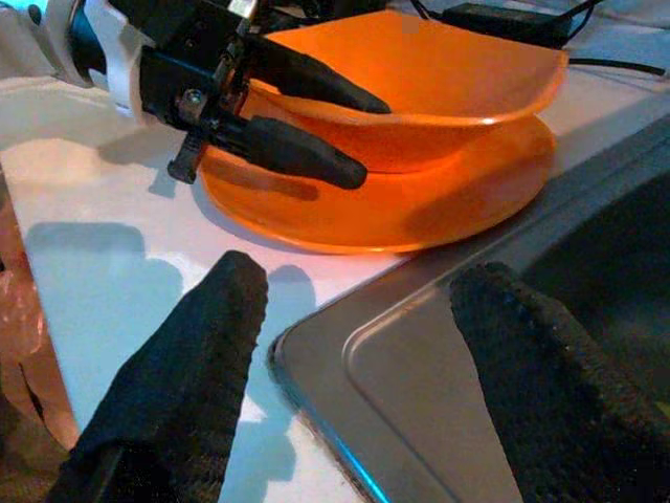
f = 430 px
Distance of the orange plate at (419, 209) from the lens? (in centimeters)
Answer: Its depth is about 23.9 centimeters.
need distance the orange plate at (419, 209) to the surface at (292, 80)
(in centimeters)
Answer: My estimate is 9.9 centimeters.
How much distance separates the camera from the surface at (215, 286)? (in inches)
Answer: Its depth is about 3.2 inches.
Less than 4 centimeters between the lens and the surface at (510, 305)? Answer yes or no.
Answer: no
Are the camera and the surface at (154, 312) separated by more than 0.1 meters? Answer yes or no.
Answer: yes
